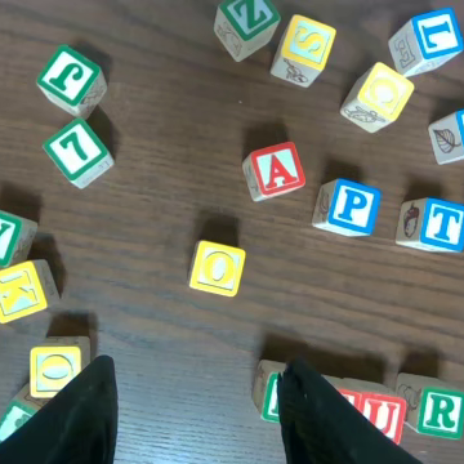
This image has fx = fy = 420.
With x set to the yellow block @ 219,258's center column, would img[:, x:] contain the yellow-edged block @ 21,285's center? Answer: No
Suppose the picture is mirrored left-to-right. Is the yellow block @ 219,258 then to the left or right of the yellow-edged block @ 21,285? Answer: Left
